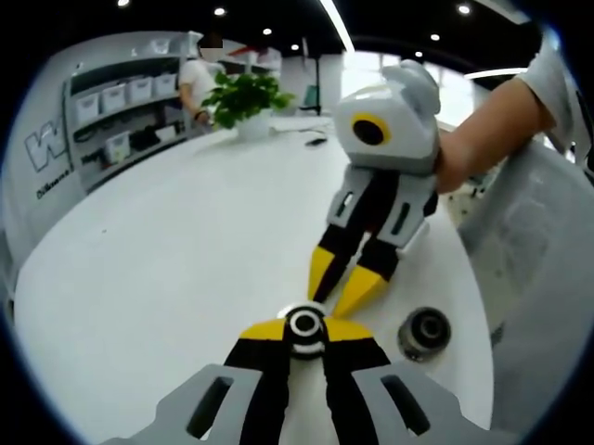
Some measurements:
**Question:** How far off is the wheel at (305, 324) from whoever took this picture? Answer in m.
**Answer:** around 0.122 metres

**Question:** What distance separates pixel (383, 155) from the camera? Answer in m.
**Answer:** around 0.131 metres

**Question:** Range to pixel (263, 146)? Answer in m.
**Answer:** around 0.611 metres

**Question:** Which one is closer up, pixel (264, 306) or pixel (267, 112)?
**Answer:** pixel (264, 306)

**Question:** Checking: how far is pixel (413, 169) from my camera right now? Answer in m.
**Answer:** around 0.130 metres

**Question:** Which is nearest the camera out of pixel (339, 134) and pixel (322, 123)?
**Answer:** pixel (339, 134)

